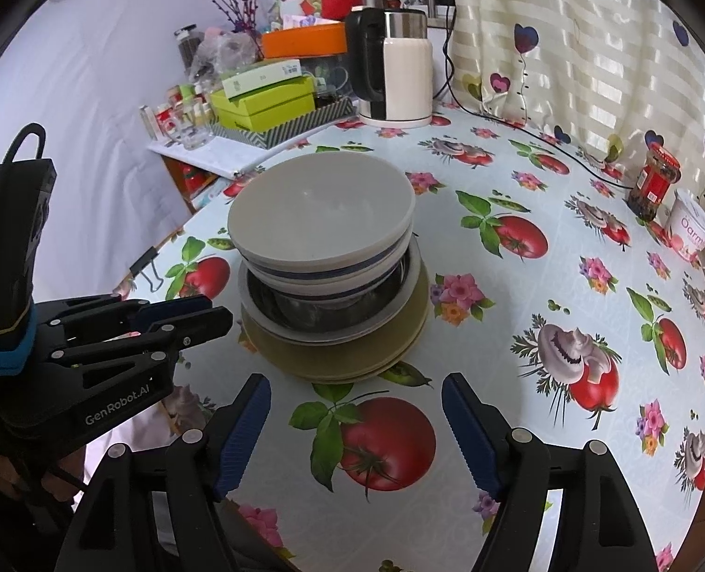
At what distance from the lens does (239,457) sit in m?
0.074

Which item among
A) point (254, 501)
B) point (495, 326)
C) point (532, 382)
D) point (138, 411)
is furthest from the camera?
point (495, 326)

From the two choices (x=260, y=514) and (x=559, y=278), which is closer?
(x=260, y=514)

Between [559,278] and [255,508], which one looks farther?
[559,278]

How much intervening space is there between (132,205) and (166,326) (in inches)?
42.53

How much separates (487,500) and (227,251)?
34.2cm

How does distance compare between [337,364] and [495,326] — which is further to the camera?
[495,326]

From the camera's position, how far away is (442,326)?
22.2 centimetres

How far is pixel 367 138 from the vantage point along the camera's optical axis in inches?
17.39

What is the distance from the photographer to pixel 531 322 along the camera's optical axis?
21.2cm

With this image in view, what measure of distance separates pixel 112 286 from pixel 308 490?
48.19 inches

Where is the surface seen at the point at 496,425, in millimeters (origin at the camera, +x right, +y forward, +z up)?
(44, 71, -41)

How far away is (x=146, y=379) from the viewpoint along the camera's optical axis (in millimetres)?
87

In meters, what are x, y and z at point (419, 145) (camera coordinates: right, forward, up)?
(0.106, 0.413, 0.228)

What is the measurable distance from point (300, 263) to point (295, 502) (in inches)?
6.23

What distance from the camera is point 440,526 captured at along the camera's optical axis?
0.429ft

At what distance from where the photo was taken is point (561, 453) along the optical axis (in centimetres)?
5.7

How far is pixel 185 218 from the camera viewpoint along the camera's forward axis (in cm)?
103.8

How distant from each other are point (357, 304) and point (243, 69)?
29.92 inches

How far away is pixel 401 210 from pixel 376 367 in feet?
0.325

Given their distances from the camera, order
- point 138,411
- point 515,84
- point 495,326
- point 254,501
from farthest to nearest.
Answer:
point 515,84 → point 495,326 → point 254,501 → point 138,411

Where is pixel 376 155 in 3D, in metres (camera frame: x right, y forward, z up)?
(0.036, 0.399, 0.197)

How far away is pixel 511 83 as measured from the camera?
1.343ft
